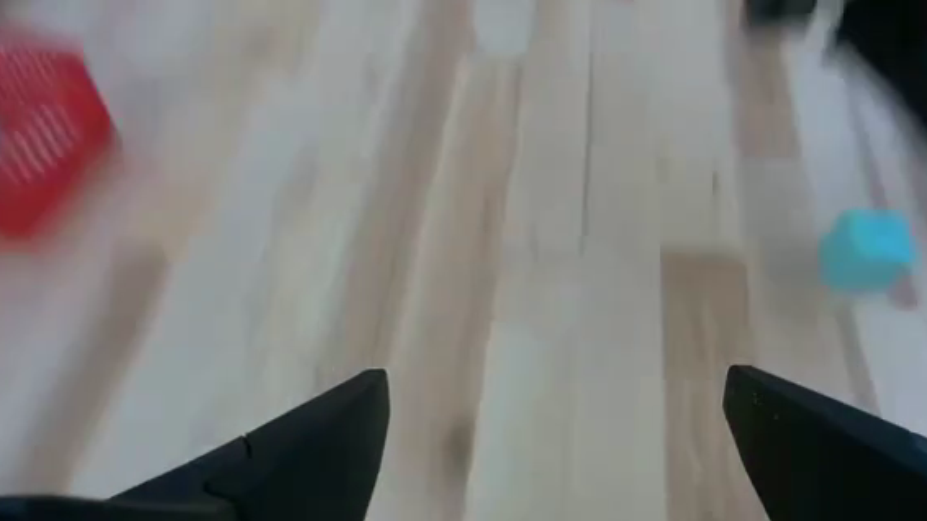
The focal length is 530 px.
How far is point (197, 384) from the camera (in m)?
0.256
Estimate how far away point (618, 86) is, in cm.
35.1
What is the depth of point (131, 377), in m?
0.257
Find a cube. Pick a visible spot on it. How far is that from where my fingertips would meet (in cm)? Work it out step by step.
Where the fingertips would meet: at (557, 392), depth ~ 11.0 cm
Cube: at (867, 251), depth ~ 25.7 cm
Ahead = object depth - fingertip depth = 25.7 - 11.0 = 14.7 cm
Right of the fingertips ~ 16.5 cm
Down from the fingertips ~ -4.3 cm
Total distance = sqrt(ahead**2 + right**2 + down**2) = sqrt(14.7**2 + 16.5**2 + (-4.3)**2) = 22.5 cm
